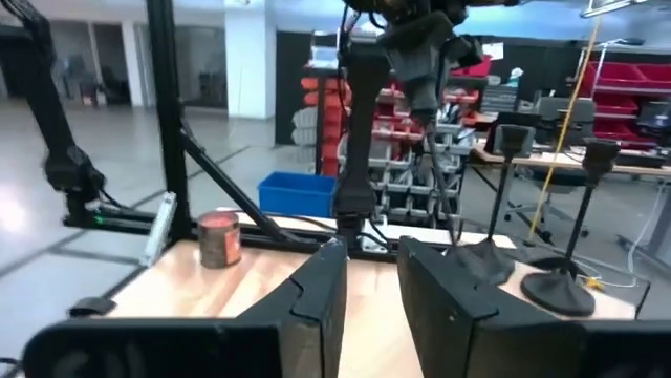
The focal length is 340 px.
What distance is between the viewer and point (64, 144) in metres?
0.71

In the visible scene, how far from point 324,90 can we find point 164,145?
2518mm

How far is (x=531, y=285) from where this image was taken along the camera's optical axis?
36.9cm

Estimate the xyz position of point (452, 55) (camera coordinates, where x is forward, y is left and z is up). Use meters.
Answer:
(0.319, -0.109, 0.129)

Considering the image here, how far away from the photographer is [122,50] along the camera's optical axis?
5.15 m

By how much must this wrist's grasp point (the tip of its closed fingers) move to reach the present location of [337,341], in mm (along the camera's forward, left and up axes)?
(-31, 11, -16)

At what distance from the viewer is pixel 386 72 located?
55.3cm

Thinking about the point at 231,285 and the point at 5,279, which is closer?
the point at 231,285

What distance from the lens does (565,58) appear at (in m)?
3.86

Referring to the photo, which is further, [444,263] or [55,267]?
[55,267]

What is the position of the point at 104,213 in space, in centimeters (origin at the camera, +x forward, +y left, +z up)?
(80.7, 56.1, -5.3)

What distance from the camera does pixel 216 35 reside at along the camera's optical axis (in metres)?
5.27

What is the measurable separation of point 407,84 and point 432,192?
2.22 m

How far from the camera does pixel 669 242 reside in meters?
2.49

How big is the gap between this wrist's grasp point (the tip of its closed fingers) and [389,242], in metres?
0.66

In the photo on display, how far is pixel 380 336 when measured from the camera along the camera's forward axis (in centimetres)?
50.4

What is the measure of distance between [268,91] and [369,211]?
16.725ft

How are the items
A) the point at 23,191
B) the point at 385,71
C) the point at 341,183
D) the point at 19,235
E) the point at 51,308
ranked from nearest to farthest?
the point at 385,71 < the point at 341,183 < the point at 51,308 < the point at 19,235 < the point at 23,191

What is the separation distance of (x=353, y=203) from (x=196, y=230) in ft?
1.21

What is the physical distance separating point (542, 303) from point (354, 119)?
389 millimetres

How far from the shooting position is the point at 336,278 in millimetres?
75

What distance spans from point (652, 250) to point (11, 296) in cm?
425.0

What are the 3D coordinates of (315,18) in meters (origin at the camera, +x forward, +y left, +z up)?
(4.673, 0.309, 2.402)

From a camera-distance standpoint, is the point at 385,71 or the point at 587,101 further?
the point at 587,101

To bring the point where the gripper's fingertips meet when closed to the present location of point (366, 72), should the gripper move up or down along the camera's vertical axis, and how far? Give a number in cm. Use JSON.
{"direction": "up", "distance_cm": 21.2}

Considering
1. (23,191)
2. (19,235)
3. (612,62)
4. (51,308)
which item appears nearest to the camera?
(51,308)

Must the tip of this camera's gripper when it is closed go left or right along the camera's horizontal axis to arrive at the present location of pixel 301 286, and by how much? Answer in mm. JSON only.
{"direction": "left", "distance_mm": 18}
